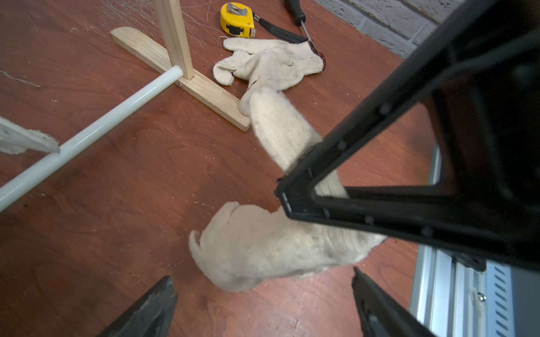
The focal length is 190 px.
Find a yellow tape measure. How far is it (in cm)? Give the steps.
Pixel: (237, 14)
Endpoints: (220, 20), (253, 20)
Apparent size = 253 − 220 = 33 px
Real size ≈ 5.5 cm
Distance from the camera = focal length × real size / apparent size = 190 × 5.5 / 33 = 31.7 cm
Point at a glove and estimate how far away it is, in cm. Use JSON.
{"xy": [272, 63], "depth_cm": 29.3}
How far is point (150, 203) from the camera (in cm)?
20.2
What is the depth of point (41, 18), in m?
0.255
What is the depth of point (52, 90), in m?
0.223
